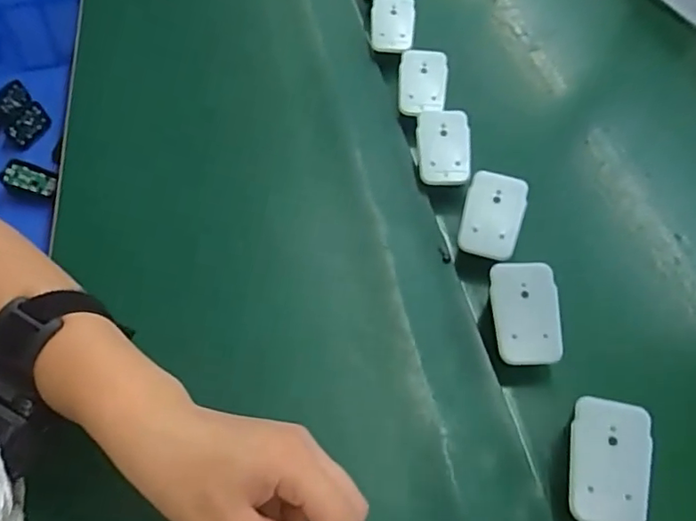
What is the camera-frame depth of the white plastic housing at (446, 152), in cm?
47.2
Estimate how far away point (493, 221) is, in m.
0.422
